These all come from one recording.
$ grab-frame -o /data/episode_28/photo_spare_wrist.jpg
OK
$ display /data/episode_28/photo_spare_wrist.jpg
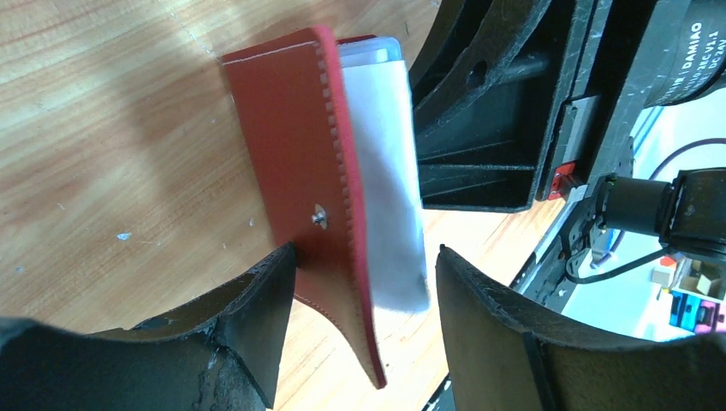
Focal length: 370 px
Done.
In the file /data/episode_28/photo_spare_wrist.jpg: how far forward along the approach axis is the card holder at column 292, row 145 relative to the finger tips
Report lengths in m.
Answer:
0.012 m
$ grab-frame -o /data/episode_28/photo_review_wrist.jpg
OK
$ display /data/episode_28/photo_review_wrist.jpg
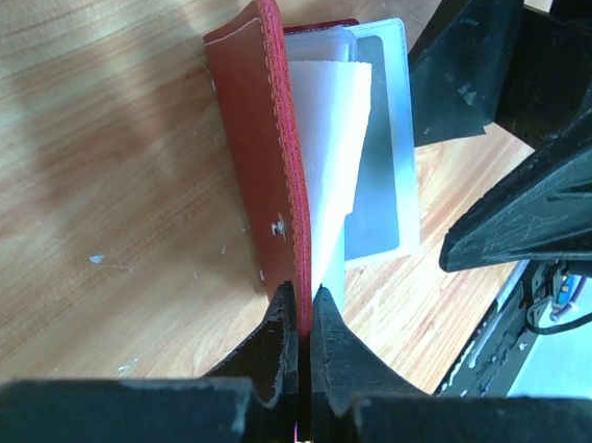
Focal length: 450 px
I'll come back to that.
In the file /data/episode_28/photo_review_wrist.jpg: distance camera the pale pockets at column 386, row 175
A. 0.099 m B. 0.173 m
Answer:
B
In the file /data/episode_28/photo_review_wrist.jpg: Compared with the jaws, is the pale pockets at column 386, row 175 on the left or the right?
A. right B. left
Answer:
A
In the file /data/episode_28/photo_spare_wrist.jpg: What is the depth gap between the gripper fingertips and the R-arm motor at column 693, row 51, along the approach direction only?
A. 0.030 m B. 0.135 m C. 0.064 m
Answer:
A
